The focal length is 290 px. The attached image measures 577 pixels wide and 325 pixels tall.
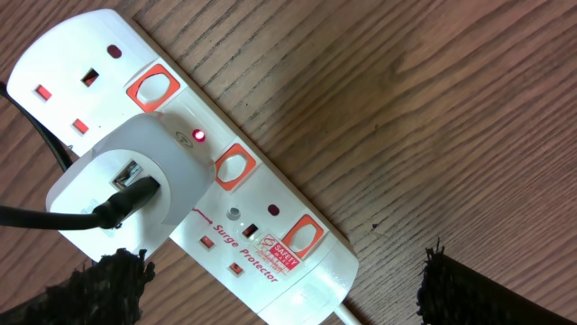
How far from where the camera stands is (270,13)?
0.515 feet

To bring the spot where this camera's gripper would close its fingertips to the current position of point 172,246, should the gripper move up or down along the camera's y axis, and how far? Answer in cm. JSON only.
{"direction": "down", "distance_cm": 2.0}

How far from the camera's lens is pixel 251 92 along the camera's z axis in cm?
16.6

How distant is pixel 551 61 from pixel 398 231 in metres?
0.131

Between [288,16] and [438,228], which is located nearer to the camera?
[288,16]

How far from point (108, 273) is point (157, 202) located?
0.142 ft

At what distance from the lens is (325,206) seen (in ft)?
0.600

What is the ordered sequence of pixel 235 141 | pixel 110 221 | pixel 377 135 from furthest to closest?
pixel 377 135 > pixel 235 141 > pixel 110 221

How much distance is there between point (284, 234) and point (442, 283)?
0.289ft

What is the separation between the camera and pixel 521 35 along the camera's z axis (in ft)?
0.531

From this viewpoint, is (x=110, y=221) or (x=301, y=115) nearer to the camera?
(x=110, y=221)

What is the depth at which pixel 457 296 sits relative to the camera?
0.078m

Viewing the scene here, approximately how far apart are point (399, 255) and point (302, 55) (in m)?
0.141

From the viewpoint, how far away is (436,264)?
88 mm

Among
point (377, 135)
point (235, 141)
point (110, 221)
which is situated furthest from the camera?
point (377, 135)

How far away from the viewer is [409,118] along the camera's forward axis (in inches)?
6.74

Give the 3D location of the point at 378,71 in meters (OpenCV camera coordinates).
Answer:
(0.052, -0.050, 0.165)

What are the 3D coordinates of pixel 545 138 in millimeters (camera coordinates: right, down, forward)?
(157, -14, 175)

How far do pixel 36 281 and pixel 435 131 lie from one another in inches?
10.68

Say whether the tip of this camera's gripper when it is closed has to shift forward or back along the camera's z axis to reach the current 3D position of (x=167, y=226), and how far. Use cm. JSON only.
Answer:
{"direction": "forward", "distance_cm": 2.8}

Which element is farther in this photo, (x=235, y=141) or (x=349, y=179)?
(x=349, y=179)

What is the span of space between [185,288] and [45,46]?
0.157 m

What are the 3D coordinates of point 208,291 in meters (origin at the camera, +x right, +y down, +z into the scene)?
(-0.052, 0.087, 0.195)

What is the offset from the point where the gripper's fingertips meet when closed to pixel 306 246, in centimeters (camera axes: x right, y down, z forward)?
(1.2, 1.2, 6.7)

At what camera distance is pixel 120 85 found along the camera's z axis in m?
0.139

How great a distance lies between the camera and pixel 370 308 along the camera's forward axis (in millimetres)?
201

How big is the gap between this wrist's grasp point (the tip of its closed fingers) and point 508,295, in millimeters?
58
